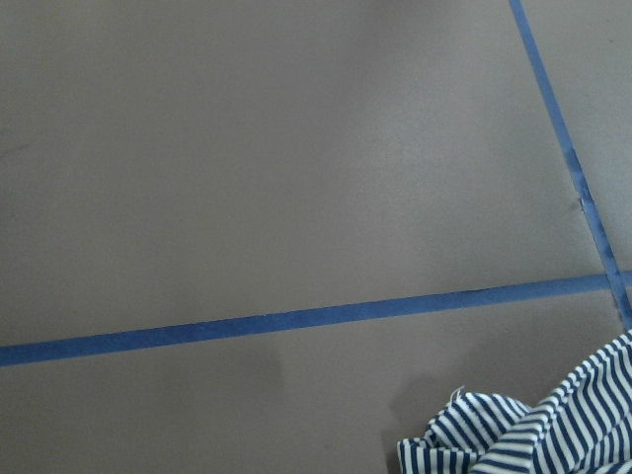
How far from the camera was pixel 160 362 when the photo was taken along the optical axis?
0.797 feet

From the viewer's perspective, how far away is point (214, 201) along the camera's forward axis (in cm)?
27.7

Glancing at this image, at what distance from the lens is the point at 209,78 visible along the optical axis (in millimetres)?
304

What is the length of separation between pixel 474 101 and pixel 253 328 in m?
0.22

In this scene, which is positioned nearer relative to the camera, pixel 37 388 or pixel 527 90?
pixel 37 388

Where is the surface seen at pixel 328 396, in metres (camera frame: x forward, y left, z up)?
(0.248, -0.006, -0.085)

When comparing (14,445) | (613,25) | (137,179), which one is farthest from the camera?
(613,25)

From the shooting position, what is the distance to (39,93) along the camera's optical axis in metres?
0.28

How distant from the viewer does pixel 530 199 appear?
0.30 metres

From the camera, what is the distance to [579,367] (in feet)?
0.85

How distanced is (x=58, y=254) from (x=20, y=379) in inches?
2.66

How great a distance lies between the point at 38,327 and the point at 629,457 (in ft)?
1.05

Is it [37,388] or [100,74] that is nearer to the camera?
[37,388]

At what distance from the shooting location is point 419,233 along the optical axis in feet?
0.94

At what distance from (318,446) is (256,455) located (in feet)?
0.11

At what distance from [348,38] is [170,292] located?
0.22 meters

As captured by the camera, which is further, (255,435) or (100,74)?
(100,74)

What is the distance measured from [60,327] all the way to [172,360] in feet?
0.20

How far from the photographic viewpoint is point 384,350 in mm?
260

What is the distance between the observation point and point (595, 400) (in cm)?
25.4

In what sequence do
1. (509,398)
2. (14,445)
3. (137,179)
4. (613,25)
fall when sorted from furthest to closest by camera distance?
1. (613,25)
2. (137,179)
3. (509,398)
4. (14,445)

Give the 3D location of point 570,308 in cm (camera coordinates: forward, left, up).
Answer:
(28.3, -15.7, -4.3)

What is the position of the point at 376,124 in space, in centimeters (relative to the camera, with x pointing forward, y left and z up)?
(30.9, -4.0, 7.7)
